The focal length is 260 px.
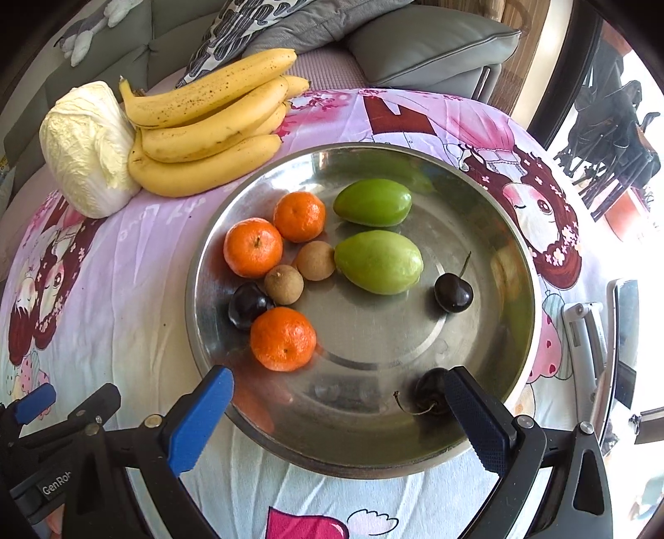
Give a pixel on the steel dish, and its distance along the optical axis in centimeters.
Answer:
(515, 232), 14.9 centimeters

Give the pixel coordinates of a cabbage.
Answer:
(85, 149)

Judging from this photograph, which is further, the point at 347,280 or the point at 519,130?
the point at 519,130

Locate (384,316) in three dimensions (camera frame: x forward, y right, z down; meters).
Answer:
(0.162, 0.031, 0.016)

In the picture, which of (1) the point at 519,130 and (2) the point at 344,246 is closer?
(2) the point at 344,246

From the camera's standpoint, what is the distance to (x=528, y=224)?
0.184 m

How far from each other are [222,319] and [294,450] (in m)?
0.090

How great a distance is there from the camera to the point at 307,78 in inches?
12.51

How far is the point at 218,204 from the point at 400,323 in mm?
180

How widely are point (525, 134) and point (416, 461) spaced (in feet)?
1.473

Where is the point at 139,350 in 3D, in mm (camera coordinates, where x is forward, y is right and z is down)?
(150, -153, 45)

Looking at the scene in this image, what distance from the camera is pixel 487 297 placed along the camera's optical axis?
0.162 m

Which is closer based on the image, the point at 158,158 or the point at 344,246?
the point at 344,246

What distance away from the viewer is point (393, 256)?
5.56 inches

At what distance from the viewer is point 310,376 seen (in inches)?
5.83

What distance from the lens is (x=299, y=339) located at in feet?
0.431

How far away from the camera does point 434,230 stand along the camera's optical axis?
0.613 feet

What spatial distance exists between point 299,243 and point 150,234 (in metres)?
0.151

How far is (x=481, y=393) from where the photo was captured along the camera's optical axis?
0.079 meters
